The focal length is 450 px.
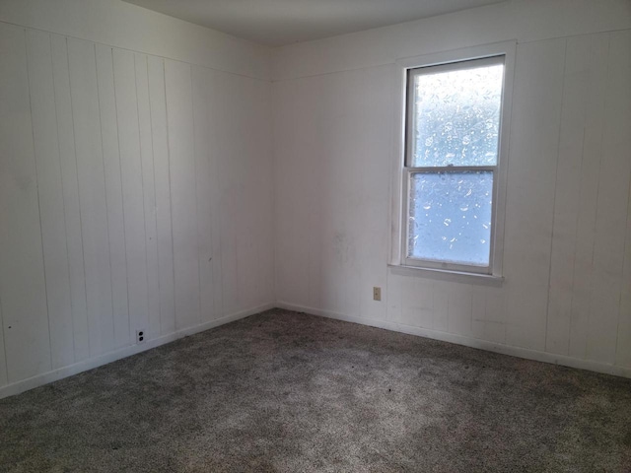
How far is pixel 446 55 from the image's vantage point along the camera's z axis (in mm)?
3361

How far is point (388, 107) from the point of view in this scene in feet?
12.0

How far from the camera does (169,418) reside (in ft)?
7.97

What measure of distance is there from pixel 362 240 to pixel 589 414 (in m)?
2.06

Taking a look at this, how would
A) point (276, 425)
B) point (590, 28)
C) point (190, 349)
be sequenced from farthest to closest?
1. point (190, 349)
2. point (590, 28)
3. point (276, 425)

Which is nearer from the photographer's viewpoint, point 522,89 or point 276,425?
point 276,425

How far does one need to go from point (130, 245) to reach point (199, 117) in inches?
46.2

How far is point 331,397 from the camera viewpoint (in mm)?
2666

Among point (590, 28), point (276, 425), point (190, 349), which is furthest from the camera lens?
point (190, 349)

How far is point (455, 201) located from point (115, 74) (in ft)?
8.54

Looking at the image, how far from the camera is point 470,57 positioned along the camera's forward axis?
3.27 metres

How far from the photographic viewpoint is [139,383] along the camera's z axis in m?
2.85

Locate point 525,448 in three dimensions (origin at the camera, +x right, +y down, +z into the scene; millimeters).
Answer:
(996, 1010, 2145)

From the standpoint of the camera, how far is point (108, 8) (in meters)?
2.99

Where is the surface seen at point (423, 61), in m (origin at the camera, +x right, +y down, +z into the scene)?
(0.83, -1.35, 3.47)

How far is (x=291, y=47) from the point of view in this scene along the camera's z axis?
13.6 ft

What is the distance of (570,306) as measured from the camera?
10.0ft

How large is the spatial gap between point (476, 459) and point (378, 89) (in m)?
2.78

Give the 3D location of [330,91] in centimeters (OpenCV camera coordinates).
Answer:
(13, -128, 396)

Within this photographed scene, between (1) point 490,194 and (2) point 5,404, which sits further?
(1) point 490,194

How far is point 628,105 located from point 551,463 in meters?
2.15

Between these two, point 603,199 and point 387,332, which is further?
point 387,332

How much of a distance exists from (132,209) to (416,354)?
232 centimetres
